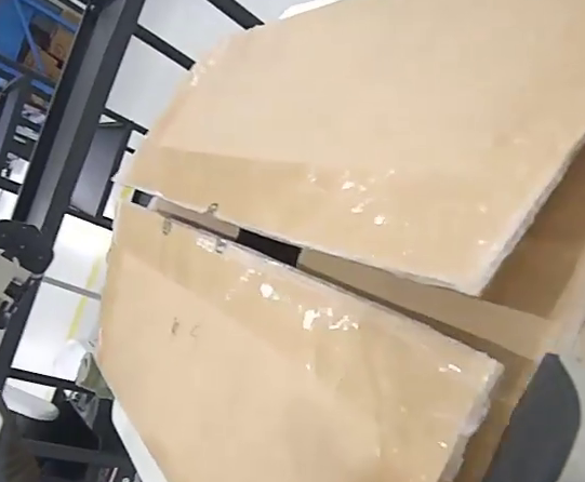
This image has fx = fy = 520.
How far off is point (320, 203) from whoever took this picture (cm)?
Approximately 19.1 cm.
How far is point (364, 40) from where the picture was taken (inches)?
Looks like 9.6 in.
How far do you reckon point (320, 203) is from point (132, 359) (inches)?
Estimated: 7.1 in.
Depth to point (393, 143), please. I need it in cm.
The depth is 18.4 cm.
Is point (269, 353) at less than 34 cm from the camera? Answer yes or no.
yes
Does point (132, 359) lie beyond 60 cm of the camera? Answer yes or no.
no
